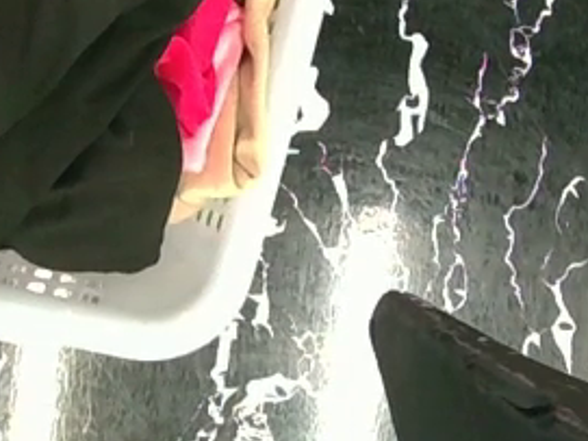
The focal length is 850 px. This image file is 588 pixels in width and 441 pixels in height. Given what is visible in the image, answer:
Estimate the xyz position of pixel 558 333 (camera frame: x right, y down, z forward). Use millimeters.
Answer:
(124, 54, 433)

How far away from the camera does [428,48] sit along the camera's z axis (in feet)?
1.349

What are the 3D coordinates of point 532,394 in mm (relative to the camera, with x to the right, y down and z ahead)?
(26, 20, 102)

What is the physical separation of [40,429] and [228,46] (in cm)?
21.7

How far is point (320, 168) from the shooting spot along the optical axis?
0.409 m

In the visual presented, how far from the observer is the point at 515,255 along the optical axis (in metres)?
0.426

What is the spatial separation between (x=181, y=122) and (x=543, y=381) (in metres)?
0.191

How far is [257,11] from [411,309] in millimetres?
179

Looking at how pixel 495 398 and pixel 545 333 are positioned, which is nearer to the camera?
pixel 495 398

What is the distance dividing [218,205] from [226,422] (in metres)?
0.148

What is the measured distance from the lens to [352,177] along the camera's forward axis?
1.350 feet

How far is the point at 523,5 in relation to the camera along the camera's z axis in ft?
1.365

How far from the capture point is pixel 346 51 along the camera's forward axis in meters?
0.406

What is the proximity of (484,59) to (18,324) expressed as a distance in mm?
250

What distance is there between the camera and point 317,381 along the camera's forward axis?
41.8cm

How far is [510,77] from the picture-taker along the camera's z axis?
41.8 centimetres

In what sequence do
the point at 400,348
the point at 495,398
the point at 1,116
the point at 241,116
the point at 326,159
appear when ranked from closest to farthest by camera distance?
the point at 495,398 < the point at 400,348 < the point at 1,116 < the point at 241,116 < the point at 326,159

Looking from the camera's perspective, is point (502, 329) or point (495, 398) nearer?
point (495, 398)

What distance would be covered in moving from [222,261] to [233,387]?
0.128m

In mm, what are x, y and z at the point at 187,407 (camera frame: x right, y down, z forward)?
(-52, 90, 410)

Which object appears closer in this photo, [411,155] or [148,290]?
[148,290]

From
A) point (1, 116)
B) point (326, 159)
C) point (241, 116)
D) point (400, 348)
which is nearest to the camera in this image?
point (400, 348)

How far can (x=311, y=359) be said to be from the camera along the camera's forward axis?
16.40 inches
